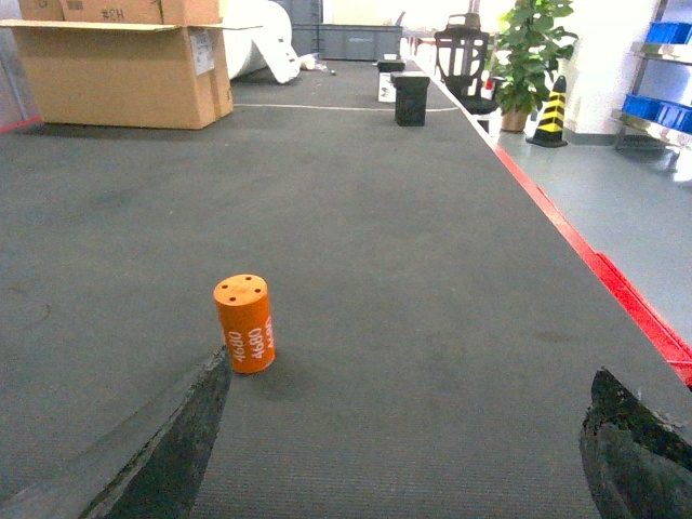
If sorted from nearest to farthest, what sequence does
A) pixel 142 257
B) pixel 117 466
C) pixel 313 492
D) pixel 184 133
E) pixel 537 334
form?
pixel 117 466, pixel 313 492, pixel 537 334, pixel 142 257, pixel 184 133

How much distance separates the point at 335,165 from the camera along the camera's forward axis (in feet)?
3.076

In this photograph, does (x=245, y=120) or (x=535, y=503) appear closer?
(x=535, y=503)

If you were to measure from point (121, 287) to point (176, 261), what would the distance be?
7.8 centimetres

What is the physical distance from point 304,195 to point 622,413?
737 millimetres

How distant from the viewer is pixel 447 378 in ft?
1.307

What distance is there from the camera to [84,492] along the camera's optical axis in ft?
0.199

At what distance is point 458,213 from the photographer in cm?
73.1

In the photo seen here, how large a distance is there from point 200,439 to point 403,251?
53.4 centimetres

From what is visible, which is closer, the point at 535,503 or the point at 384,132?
the point at 535,503

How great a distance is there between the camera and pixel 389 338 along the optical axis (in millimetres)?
445

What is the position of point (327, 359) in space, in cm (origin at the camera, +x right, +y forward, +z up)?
(-2.7, 41.7, -8.7)

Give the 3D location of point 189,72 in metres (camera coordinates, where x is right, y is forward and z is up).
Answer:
(-0.416, 1.086, 0.494)

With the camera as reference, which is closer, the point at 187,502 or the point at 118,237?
the point at 187,502

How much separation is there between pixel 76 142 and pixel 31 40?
0.292 m

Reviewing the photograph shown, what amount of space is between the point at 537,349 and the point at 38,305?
1.769ft

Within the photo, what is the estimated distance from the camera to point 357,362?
41.3 cm

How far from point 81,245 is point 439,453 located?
1.803 ft

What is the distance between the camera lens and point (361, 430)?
34.9 cm

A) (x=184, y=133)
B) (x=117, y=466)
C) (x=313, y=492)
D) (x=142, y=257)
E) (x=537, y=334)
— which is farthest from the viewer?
(x=184, y=133)

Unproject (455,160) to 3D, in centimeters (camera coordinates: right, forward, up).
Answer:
(22.8, 98.7, 24.7)

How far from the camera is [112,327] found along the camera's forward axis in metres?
0.451

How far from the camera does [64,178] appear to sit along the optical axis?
0.834 metres
